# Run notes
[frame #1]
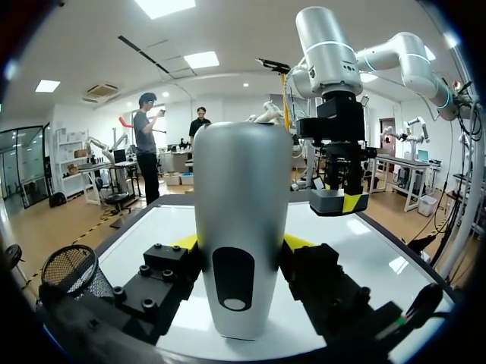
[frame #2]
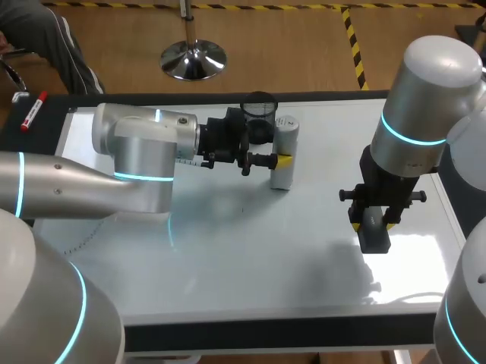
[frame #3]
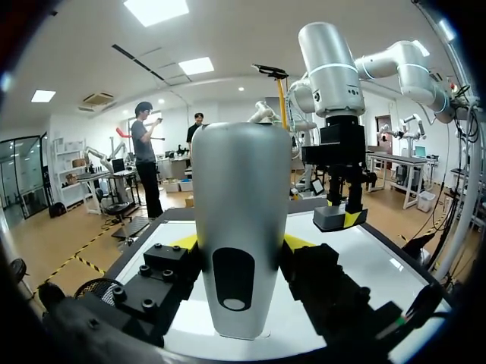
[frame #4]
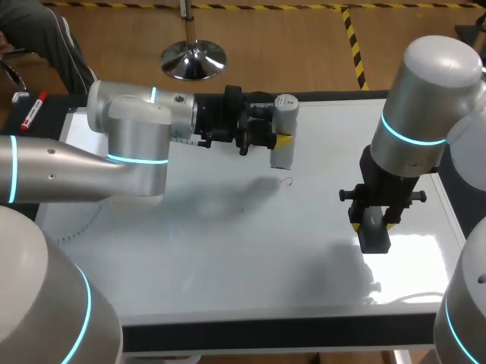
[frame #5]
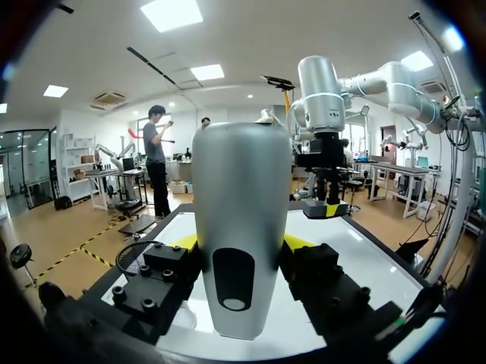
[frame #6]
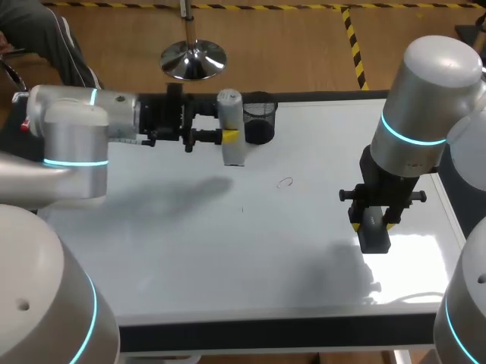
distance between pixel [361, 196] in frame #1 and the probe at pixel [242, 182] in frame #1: 23 centimeters
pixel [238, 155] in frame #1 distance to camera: 7 centimeters
